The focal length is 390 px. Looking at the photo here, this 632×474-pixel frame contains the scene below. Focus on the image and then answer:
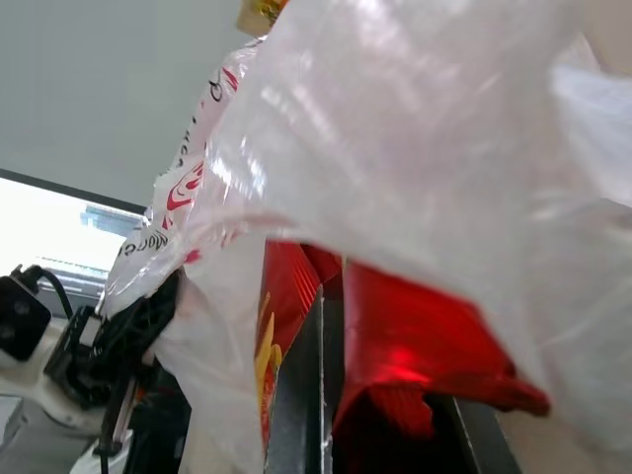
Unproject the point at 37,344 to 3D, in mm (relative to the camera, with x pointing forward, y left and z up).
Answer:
(247, 176, -69)

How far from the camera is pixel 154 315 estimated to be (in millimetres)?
233

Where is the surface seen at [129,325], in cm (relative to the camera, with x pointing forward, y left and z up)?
(23.4, 11.0, -5.3)

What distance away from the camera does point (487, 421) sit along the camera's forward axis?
0.201 ft

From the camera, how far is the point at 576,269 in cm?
9.2

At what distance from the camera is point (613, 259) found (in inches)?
3.49

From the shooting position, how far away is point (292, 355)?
69 millimetres

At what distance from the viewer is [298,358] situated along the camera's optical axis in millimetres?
67

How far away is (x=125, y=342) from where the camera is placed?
0.791 feet

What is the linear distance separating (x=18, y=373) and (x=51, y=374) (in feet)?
0.06

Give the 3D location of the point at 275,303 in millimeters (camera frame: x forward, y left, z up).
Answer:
(106, 10, -18)

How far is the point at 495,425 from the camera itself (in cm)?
6.1

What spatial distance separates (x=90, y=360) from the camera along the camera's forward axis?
0.25 meters

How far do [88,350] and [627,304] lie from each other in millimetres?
276
